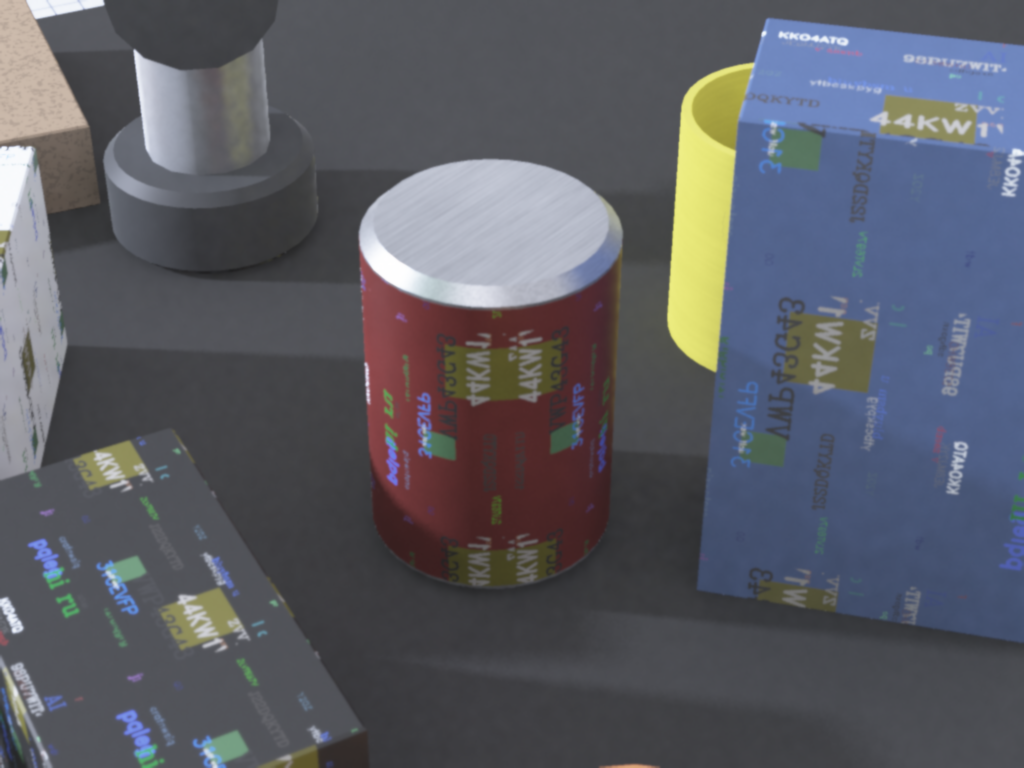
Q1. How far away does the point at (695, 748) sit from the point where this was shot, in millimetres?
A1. 534 mm

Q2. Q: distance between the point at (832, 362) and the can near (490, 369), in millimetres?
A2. 92 mm

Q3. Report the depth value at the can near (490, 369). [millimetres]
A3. 529 mm

